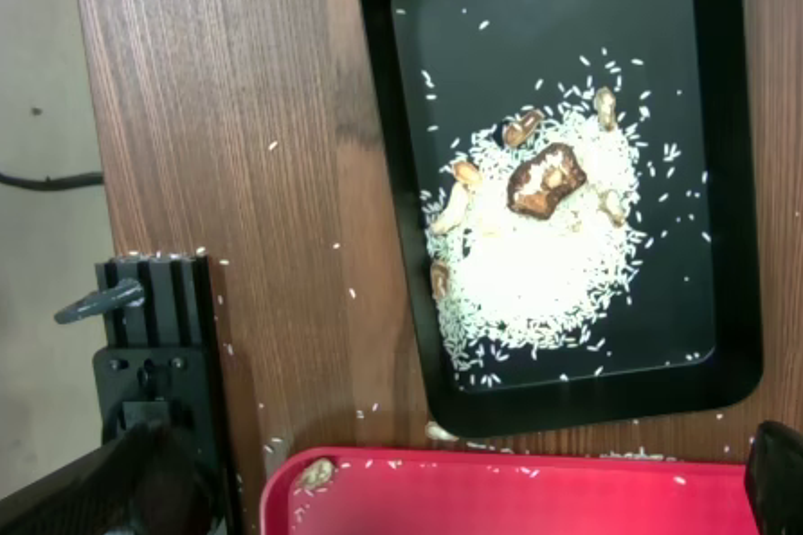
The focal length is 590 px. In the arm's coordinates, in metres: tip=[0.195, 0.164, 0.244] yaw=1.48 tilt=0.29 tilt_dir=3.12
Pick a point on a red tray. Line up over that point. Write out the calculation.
Red tray: at (461, 508)
Where the gripper would land: (475, 233)
Gap right in the picture ≈ -0.006 m
Gap up in the picture ≈ -0.182 m
Picture right, in the arm's axes = (cos(yaw), sin(yaw)) = (cos(1.48), sin(1.48)) = (0.091, 0.996)
Picture up, in the arm's axes = (-sin(yaw), cos(yaw)) = (-0.996, 0.091)
Move = gap right × picture right + gap up × picture up = -0.006 × (0.091, 0.996) + (-0.182) × (-0.996, 0.091) = (0.181, -0.023) m
New position = tip + move = (0.195, 0.164) + (0.181, -0.023) = (0.376, 0.141) m
Distance to move = √(0.181² + (-0.023)²) = 0.182 m
Lined up to begin with (within 0.02 m)? 0.182 ≥ 0.02, so no
